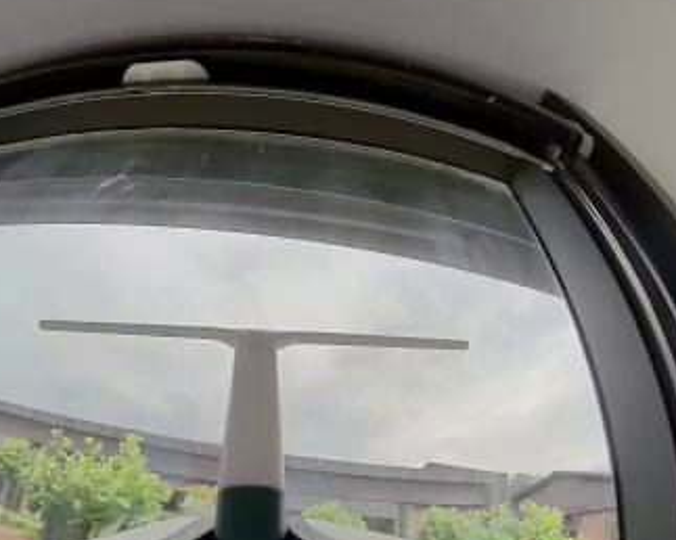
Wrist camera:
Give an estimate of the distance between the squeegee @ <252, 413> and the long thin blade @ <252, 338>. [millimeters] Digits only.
39
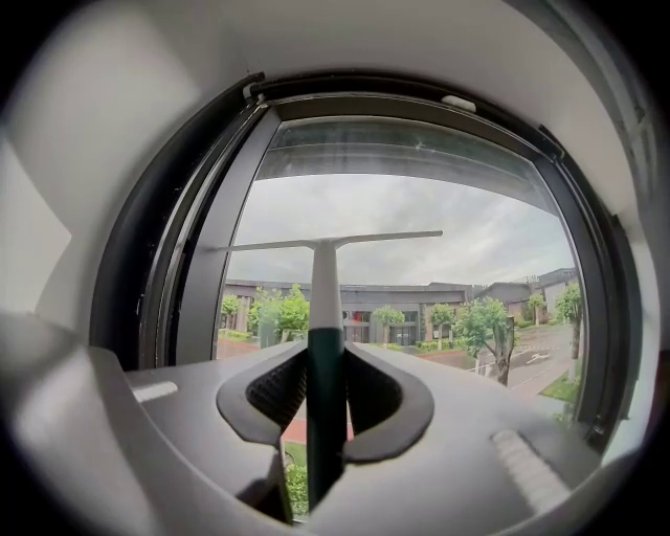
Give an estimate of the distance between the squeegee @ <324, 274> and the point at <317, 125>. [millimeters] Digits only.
356
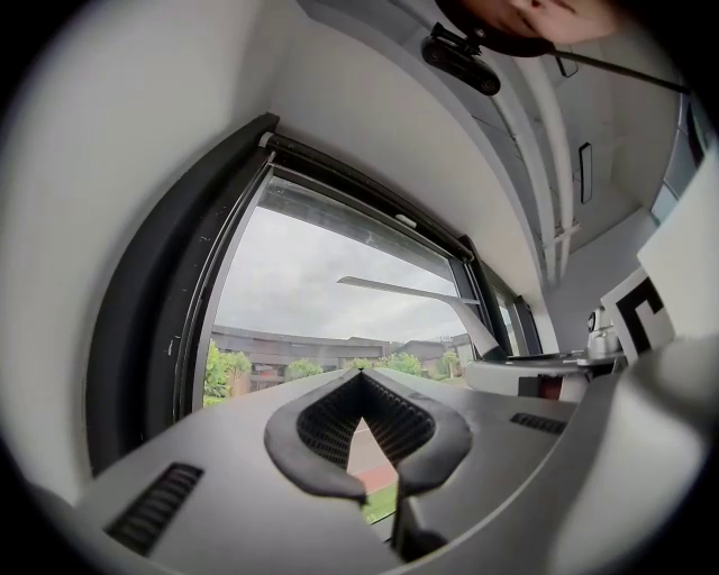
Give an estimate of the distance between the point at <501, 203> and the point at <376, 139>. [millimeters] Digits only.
577
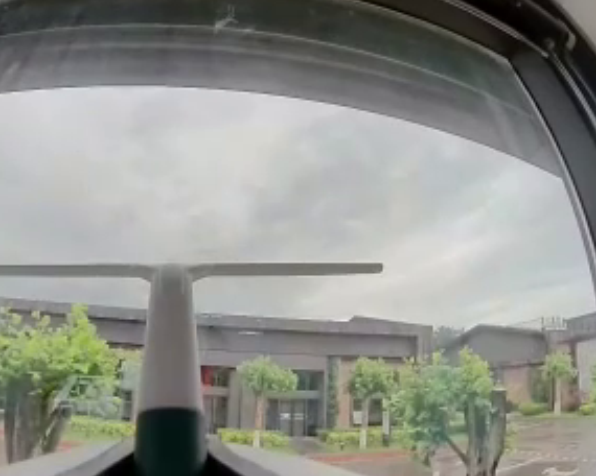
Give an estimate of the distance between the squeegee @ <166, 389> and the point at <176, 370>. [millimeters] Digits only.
8
